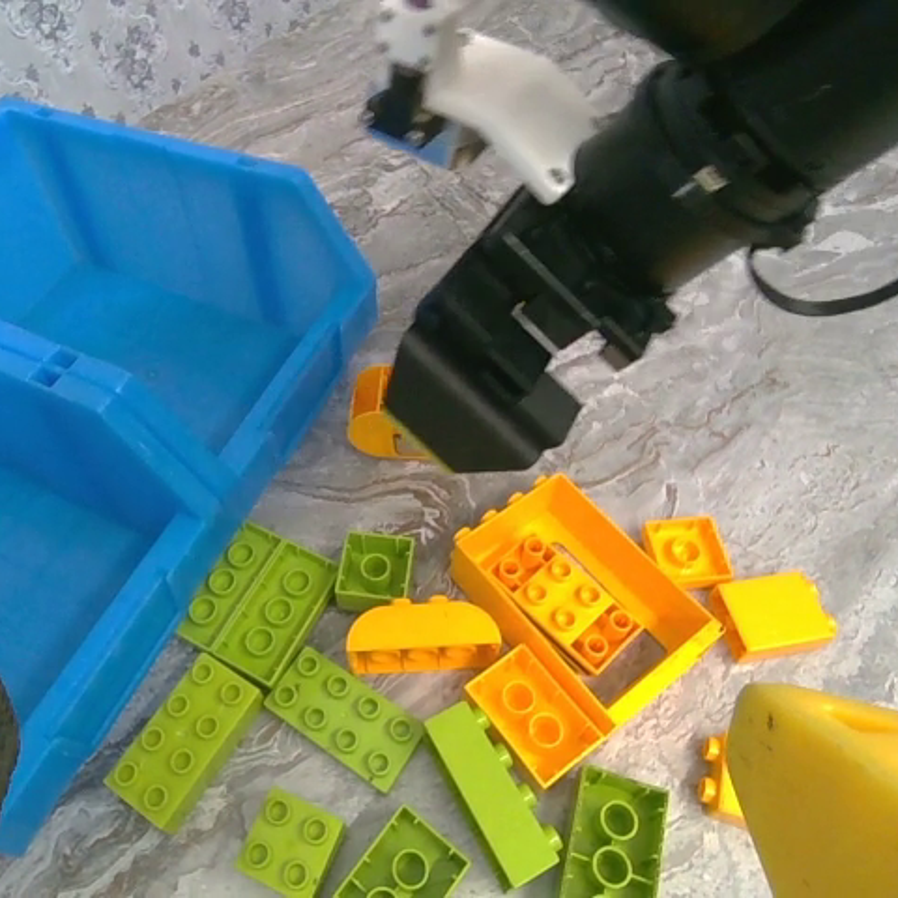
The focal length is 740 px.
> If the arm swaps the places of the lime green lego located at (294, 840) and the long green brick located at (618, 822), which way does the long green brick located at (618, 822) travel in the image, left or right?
Left.
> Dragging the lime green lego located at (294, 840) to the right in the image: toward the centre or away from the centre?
Toward the centre.
